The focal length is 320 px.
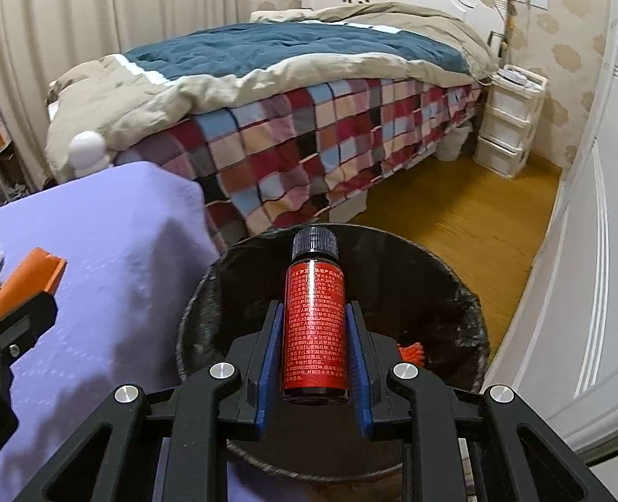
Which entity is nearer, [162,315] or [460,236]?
[162,315]

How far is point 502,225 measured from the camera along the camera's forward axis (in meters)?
1.17

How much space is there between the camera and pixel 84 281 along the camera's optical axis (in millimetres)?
203

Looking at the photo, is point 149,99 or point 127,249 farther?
point 149,99

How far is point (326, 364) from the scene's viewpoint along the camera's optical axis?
0.10 metres

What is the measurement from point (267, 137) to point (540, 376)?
62.3 centimetres

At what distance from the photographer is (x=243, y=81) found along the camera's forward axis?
1.652 feet

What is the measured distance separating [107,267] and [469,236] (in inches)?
47.96

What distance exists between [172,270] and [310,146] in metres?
0.50

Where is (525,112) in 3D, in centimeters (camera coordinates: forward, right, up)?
(117.5, 106.2, 66.5)

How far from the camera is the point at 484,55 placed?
3.783 ft

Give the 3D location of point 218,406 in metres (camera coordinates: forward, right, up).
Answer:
(0.068, -0.022, -0.038)

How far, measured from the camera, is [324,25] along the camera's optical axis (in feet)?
4.34

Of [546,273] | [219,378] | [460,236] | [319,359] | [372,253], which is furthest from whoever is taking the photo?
[460,236]

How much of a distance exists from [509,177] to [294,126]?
1.38 metres

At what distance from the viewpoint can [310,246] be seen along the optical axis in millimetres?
124

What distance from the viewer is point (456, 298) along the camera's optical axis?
0.28m

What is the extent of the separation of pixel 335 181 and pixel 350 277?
0.49 meters

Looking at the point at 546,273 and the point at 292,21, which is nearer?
the point at 546,273

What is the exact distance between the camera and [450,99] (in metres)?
1.11

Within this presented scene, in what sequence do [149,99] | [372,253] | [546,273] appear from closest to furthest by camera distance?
[372,253]
[149,99]
[546,273]

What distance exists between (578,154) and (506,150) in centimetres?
45.4

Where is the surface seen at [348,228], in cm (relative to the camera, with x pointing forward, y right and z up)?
(34.9, 4.4, 2.4)
